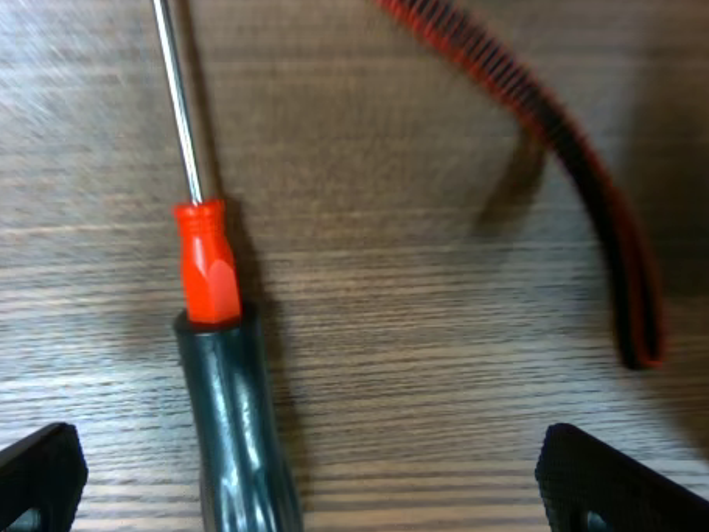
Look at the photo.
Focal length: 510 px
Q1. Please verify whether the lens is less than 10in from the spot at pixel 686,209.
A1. yes

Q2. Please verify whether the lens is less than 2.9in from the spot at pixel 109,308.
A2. no

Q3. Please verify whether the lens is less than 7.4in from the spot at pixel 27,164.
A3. yes

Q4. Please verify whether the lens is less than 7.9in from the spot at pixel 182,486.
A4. yes

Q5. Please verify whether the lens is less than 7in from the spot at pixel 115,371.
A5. yes

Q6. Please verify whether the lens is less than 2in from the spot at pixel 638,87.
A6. no

